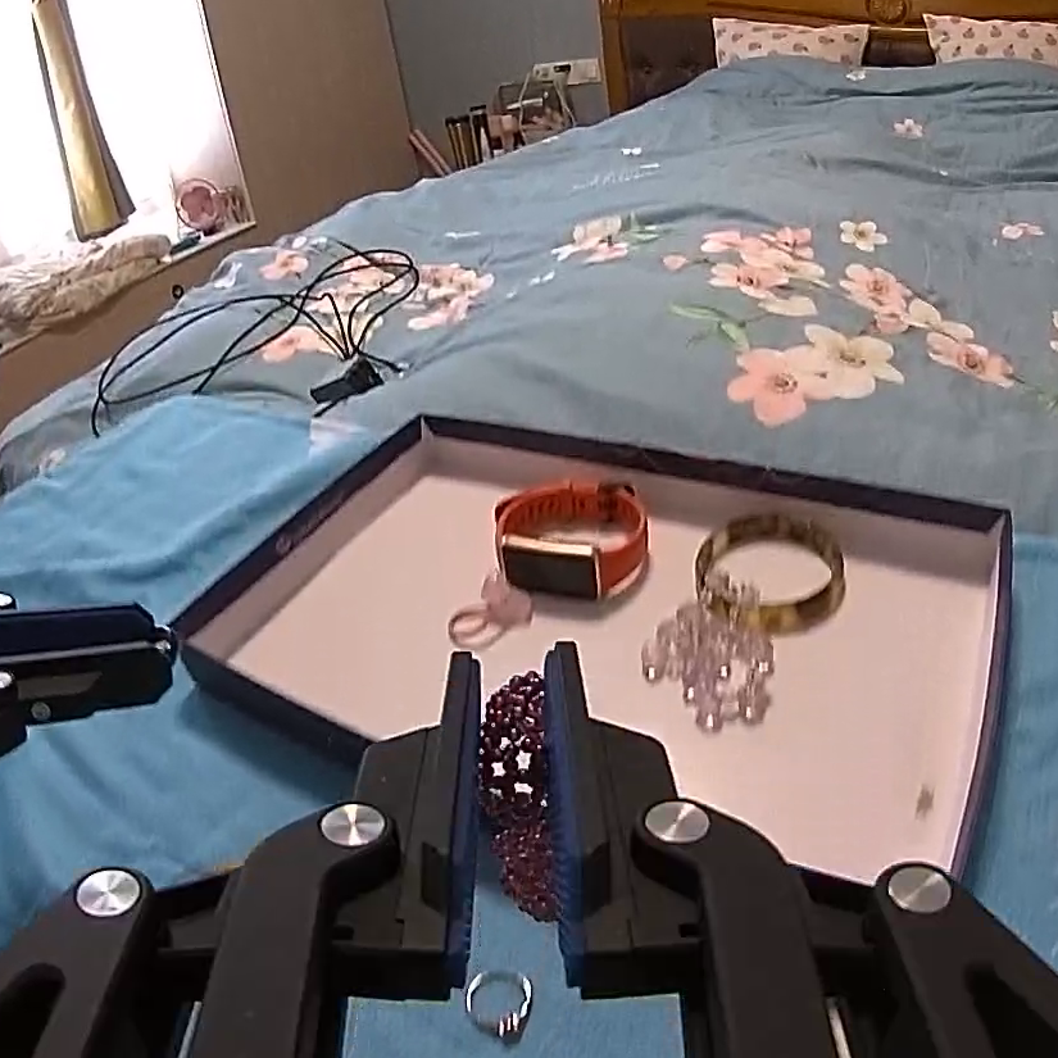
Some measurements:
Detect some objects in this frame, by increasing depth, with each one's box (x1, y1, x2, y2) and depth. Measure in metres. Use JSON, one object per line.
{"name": "white shallow box", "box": [176, 418, 1011, 881], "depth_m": 0.233}
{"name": "brown bangle", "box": [695, 513, 846, 634], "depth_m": 0.294}
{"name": "orange smartwatch", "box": [495, 482, 649, 600], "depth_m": 0.321}
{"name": "pink hair tie", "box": [448, 572, 532, 650], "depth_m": 0.323}
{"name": "black cable", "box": [90, 239, 421, 437], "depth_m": 0.945}
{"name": "patterned pillow", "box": [713, 18, 869, 67], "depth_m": 1.852}

